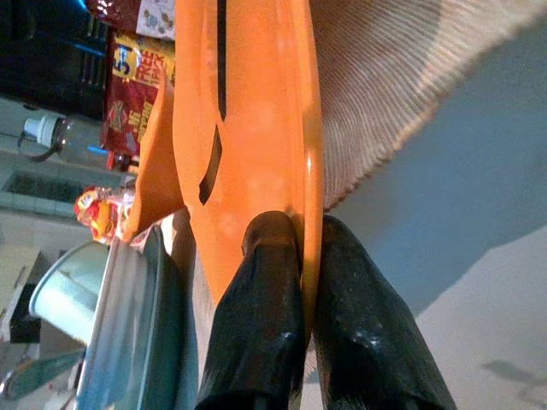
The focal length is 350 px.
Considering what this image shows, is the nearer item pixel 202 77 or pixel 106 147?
pixel 202 77

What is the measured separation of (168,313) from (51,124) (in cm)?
51.9

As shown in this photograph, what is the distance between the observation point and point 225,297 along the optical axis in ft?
0.216

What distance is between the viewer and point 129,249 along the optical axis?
1.032 feet

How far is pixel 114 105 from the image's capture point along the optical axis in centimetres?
50.5

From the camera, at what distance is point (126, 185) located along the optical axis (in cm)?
63.7

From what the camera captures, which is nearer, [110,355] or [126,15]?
[110,355]

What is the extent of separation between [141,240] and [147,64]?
0.254 metres

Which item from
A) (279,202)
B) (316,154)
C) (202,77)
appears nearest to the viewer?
(316,154)

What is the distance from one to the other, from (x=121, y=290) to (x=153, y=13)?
0.340 metres

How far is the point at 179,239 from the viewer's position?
377 mm

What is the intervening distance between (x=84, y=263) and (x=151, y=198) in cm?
9.4

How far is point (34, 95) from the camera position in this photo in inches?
26.43

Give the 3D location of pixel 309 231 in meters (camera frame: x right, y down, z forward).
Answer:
(0.008, 0.007, 0.073)

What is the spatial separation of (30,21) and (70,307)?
57.4 cm

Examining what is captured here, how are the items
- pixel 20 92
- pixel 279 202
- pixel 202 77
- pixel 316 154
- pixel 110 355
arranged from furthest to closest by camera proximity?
pixel 20 92 → pixel 110 355 → pixel 202 77 → pixel 279 202 → pixel 316 154

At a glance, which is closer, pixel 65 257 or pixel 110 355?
pixel 110 355

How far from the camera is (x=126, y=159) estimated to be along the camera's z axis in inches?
24.01

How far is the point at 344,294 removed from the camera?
0.063 m

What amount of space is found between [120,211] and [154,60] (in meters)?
0.270

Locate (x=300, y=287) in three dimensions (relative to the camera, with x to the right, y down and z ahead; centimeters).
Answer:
(0.6, 1.8, 7.1)

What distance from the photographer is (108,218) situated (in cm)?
61.1

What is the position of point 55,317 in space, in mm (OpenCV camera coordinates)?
(-186, 101, 294)
